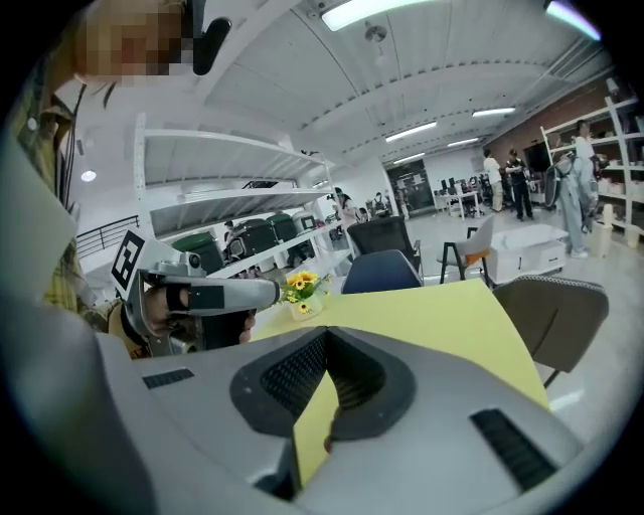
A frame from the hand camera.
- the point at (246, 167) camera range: 128 cm
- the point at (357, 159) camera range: 478 cm
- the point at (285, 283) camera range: 50 cm
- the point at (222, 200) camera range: 80 cm
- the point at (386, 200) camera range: 468 cm
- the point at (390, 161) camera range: 470 cm
